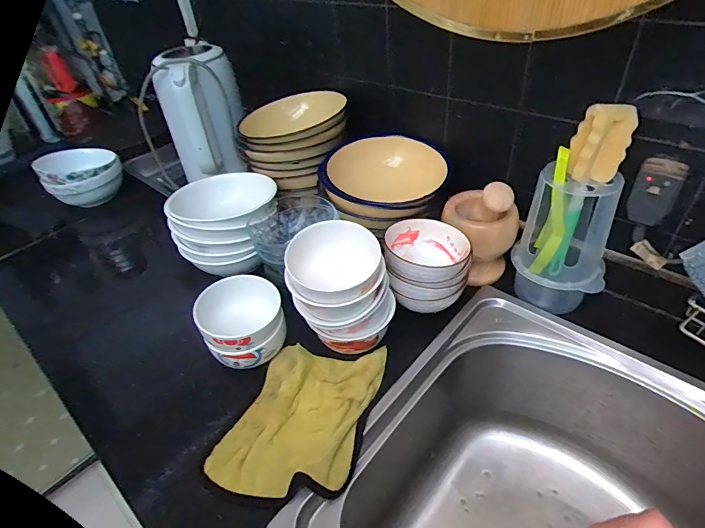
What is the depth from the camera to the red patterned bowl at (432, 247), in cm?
54.8
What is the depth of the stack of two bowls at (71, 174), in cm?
89.4
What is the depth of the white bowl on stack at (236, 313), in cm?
53.4
